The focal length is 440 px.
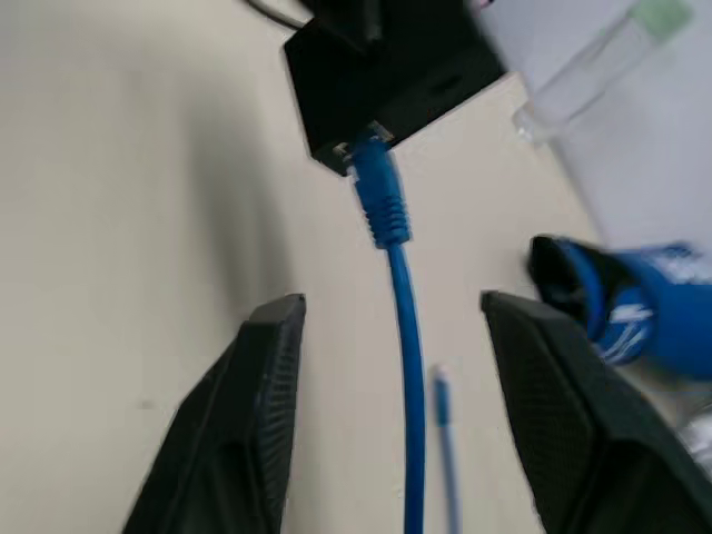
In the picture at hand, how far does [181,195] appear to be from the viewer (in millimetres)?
271

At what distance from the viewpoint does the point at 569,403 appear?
0.208 feet

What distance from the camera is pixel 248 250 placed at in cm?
27.8

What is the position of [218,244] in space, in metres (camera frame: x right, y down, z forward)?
(-0.080, -0.014, 0.268)

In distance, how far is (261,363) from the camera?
69 millimetres

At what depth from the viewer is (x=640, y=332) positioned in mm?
420

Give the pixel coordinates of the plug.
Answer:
(378, 194)

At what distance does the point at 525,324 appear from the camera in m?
0.078

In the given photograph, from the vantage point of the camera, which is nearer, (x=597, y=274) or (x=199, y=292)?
(x=199, y=292)

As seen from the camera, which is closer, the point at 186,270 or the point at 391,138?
the point at 391,138

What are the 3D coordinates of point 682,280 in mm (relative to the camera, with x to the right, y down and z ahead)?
(338, 15, 441)

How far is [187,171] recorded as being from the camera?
0.926 feet

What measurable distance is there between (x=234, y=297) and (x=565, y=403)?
215mm

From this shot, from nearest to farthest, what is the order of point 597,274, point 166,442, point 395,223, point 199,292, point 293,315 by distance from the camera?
point 166,442 < point 293,315 < point 395,223 < point 199,292 < point 597,274

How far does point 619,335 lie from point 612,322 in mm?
19

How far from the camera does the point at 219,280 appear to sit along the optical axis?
0.840 feet

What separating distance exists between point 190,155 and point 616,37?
508 mm

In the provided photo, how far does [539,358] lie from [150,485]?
0.061m
